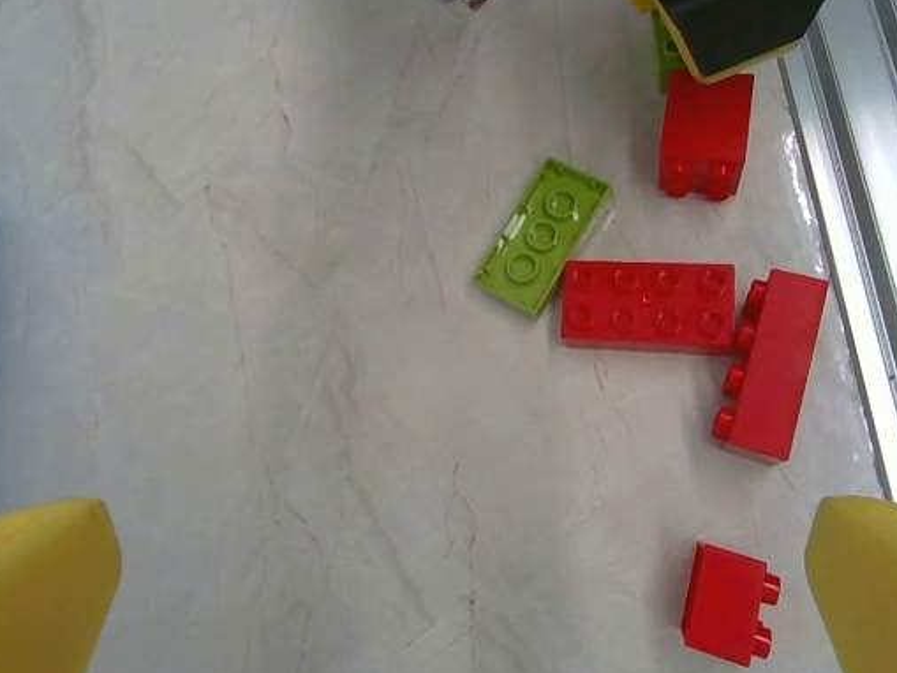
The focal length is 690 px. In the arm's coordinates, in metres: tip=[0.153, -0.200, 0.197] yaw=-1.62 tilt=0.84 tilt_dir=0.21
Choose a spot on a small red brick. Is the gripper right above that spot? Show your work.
Small red brick: pixel (728, 603)
Going straight down, the gripper lands at: (594, 528)
Error right in the picture ≈ 0.043 m
Error up in the picture ≈ -0.023 m
Picture right, in the arm's axes = (cos(yaw), sin(yaw)) = (cos(-1.62), sin(-1.62)) = (-0.049, -0.999)
Picture up, in the arm's axes = (-sin(yaw), cos(yaw)) = (0.999, -0.049)
Move = error right × picture right + error up × picture up = 0.043 × (-0.049, -0.999) + (-0.023) × (0.999, -0.049) = (-0.025, -0.042) m
Goal = tip + move = (0.153, -0.200) + (-0.025, -0.042) = (0.128, -0.242) m
Length of the move = √((-0.025)² + (-0.042)²) = 0.049 m
Lined up (within 0.02 m)? 0.049 ≥ 0.02, so no
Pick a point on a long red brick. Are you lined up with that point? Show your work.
Long red brick: pixel (647, 305)
Going straight down, the gripper lands at: (594, 528)
Error right in the picture ≈ 0.027 m
Error up in the picture ≈ 0.079 m
Picture right, in the arm's axes = (cos(yaw), sin(yaw)) = (cos(-1.62), sin(-1.62)) = (-0.049, -0.999)
Picture up, in the arm's axes = (-sin(yaw), cos(yaw)) = (0.999, -0.049)
Move = error right × picture right + error up × picture up = 0.027 × (-0.049, -0.999) + 0.079 × (0.999, -0.049) = (0.078, -0.031) m
Goal = tip + move = (0.153, -0.200) + (0.078, -0.031) = (0.231, -0.231) m
Length of the move = √(0.078² + (-0.031)²) = 0.084 m
Lined up (within 0.02 m)? 0.084 ≥ 0.02, so no
